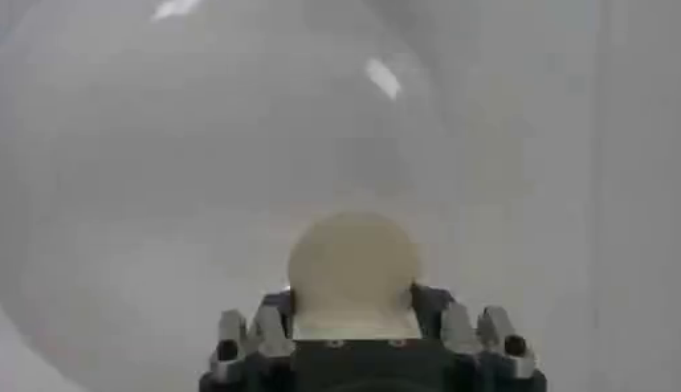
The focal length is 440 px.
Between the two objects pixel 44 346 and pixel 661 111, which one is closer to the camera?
pixel 44 346

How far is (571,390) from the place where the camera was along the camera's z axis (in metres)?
0.401

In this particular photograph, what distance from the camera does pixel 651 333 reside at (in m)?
0.337

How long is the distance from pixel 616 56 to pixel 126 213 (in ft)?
1.336

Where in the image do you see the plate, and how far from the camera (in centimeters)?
(174, 186), 29.7 centimeters

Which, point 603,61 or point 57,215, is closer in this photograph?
point 57,215

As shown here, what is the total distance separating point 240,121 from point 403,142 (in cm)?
12.9

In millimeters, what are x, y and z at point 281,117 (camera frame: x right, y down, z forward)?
(-43, -57, 321)

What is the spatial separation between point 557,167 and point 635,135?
75mm

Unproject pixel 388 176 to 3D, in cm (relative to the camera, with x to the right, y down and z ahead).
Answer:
(3.9, -1.5, 35.4)

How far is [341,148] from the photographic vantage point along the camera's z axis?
13.35 inches

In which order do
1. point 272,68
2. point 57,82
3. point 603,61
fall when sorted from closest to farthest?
point 57,82 < point 272,68 < point 603,61

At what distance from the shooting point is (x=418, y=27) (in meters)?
0.361

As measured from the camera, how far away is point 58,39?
262 mm

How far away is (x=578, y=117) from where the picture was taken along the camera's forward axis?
1.338 ft

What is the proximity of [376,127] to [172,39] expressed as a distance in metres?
0.158

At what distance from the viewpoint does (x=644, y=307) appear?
1.125 ft

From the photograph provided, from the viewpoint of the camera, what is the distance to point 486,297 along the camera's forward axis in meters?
0.403
